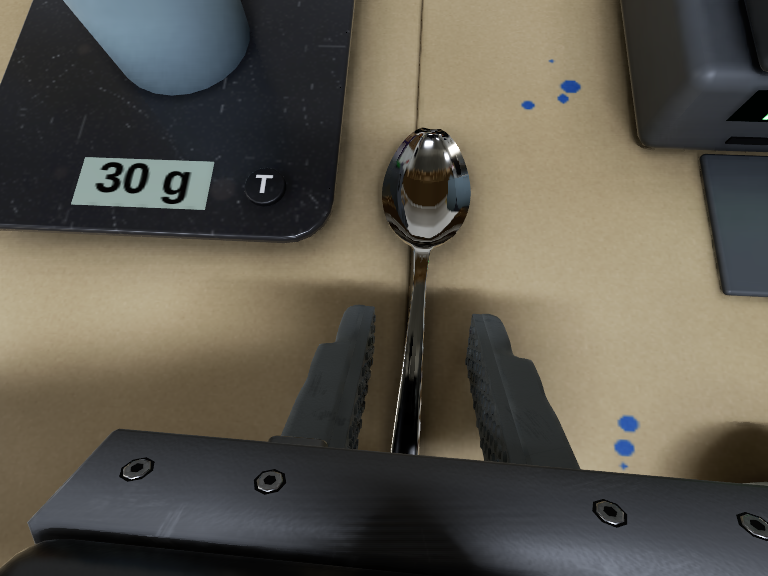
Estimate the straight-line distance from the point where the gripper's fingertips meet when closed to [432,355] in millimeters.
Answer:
31

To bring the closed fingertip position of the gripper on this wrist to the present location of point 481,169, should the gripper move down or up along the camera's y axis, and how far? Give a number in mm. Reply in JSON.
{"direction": "up", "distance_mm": 74}

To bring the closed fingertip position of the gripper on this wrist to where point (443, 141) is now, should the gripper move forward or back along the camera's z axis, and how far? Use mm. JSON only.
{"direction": "forward", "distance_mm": 46}

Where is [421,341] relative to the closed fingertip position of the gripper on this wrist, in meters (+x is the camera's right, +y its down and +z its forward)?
(0.001, 0.005, 0.016)

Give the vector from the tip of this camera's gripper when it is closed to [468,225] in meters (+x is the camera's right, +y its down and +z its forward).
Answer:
(0.026, -0.046, 0.045)

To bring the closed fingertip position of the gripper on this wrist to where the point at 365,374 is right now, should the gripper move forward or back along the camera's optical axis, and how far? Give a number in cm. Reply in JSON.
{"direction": "back", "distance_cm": 2.5}

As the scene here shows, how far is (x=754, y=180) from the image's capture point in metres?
0.206

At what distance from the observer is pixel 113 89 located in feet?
0.704

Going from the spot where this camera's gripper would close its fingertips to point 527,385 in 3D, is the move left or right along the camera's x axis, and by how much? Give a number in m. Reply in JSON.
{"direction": "right", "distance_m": 0.024}

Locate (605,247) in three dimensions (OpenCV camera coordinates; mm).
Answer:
(100, -18, 202)

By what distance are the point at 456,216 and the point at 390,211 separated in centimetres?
3.0

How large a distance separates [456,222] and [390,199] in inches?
1.24

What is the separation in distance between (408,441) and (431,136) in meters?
0.137

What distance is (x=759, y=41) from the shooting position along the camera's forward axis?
6.53 inches

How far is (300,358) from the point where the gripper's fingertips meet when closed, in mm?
58

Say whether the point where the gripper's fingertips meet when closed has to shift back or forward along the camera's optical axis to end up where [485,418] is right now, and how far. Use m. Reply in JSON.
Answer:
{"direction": "back", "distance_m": 0.045}

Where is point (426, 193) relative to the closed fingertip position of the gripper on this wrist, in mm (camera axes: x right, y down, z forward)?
(6, -61, 48)

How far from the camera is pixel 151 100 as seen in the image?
212mm

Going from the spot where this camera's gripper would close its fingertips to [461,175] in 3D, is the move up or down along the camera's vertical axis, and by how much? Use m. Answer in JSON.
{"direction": "up", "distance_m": 0.068}

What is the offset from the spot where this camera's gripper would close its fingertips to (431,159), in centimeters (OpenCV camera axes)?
(0.9, -7.8, 4.9)
